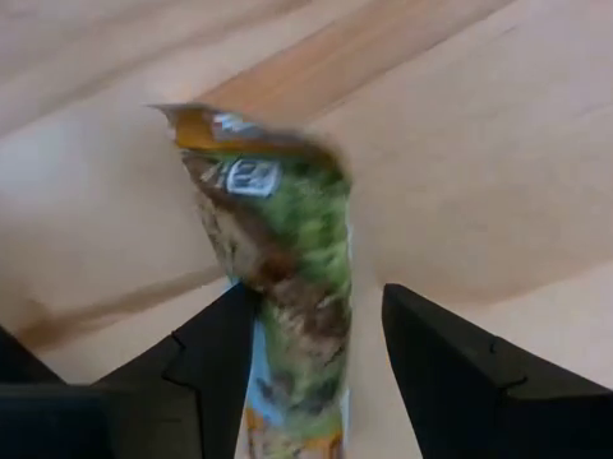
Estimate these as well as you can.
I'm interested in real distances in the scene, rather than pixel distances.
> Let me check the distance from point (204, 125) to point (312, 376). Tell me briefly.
Looks like 0.07 m.
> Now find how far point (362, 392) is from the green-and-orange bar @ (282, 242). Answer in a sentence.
It comes to 0.09 m.
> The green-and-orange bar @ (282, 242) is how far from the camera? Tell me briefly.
Depth: 0.10 m.
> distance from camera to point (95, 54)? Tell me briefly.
Estimated at 0.09 m.
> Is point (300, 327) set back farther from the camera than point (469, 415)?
Yes.
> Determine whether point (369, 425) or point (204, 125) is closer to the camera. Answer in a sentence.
Point (204, 125) is the nearer one.
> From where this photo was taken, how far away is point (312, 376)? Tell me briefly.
Roughly 0.11 m.
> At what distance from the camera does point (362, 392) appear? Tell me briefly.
Close to 0.16 m.
